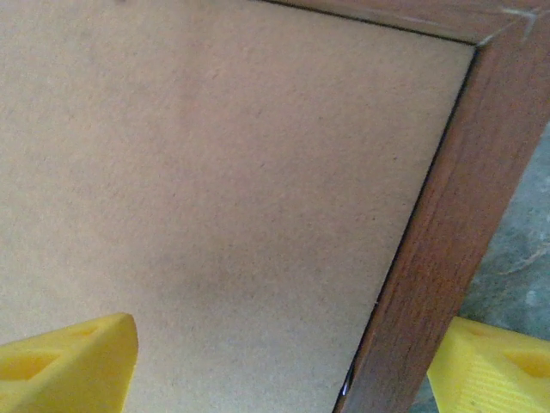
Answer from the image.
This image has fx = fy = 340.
Quick one: depth of the rail near <447, 224> (millimeters)?
=> 80 mm
How far does the board near <216, 172> lie from the point of view of this shot (millimeters)?
=> 101 mm
Does the camera see the spot at pixel <459, 165> from a shorter distance than the spot at pixel <271, 339>?
=> yep
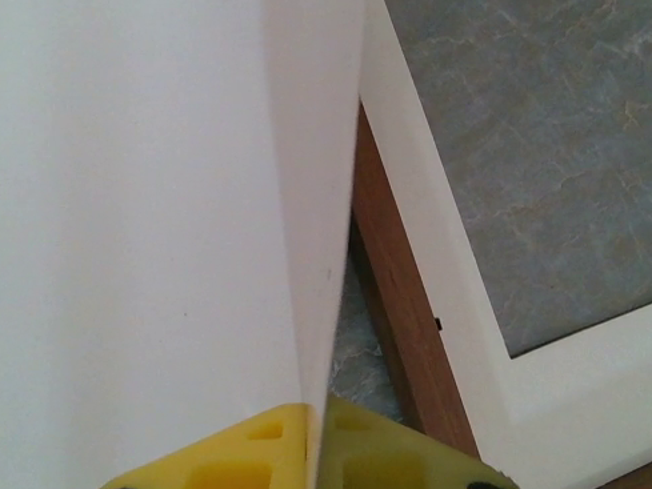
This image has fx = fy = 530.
Quick one: depth of the spot at pixel <576, 208> (millimeters)?
=> 203 mm
How far does the sheet near <91, 179> lie from the point of view of this shot (millimeters)?
=> 161 mm
Does the camera see the spot at pixel <20, 107> from a shorter distance than the spot at pixel <452, 51>?
=> yep
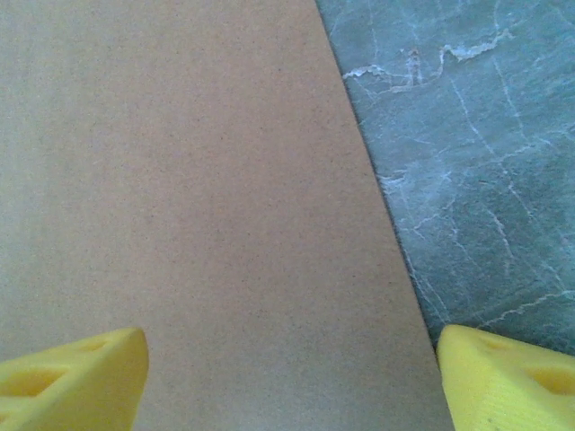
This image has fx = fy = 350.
Quick one: depth of the board near <180, 179> (millimeters)?
=> 137 mm
How far does the grey marble tabletop near <467, 135> lie from the point of view of this shot (millimeters)?
=> 90 mm
Does the camera see the spot at pixel <494, 155> from a shorter distance than the spot at pixel <316, 220>?
=> yep
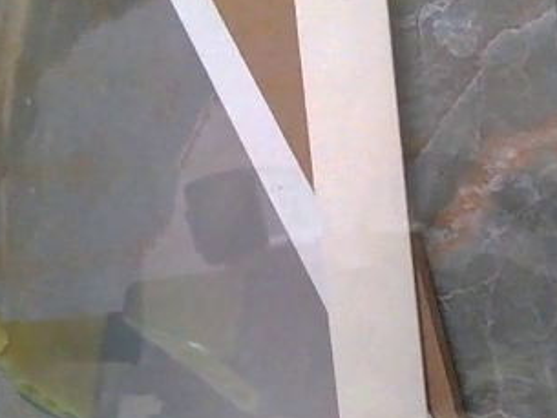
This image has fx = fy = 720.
Quick one: depth of the spot at pixel <240, 305> (millimeters)?
=> 168 mm
How far does the mat strip near <364, 316> lie from the point of view of this shot (millimeters)?
=> 134 mm
Does the camera see the spot at pixel <88, 117> from a shorter distance than the spot at pixel <335, 292>?
=> nope
